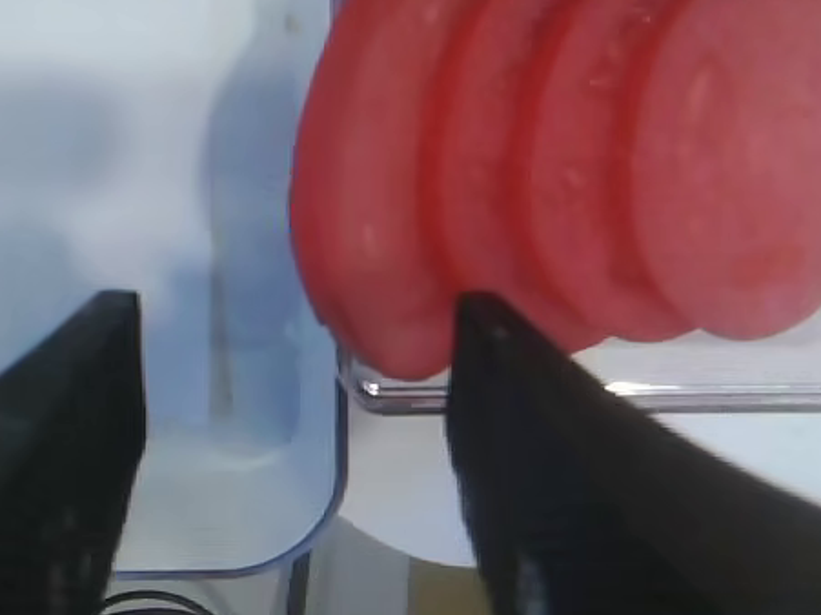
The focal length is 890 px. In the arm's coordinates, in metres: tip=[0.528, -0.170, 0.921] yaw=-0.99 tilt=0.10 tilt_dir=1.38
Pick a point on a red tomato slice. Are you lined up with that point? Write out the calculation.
Red tomato slice: at (377, 290)
Spot straight below the gripper: (305, 290)
Gap right in the image ≈ 0.012 m
Gap up in the image ≈ -0.002 m
Image right, in the arm's axes = (cos(yaw), sin(yaw)) = (cos(-0.99), sin(-0.99)) = (0.549, -0.836)
Image up, in the arm's axes = (-sin(yaw), cos(yaw)) = (0.836, 0.549)
Move = gap right × image right + gap up × image up = 0.012 × (0.549, -0.836) + (-0.002) × (0.836, 0.549) = (0.005, -0.011) m
Goal = tip + move = (0.528, -0.170) + (0.005, -0.011) = (0.533, -0.181) m
Length of the move = √(0.005² + (-0.011)²) = 0.012 m
Lined up (within 0.02 m)? 0.012 < 0.02, so yes
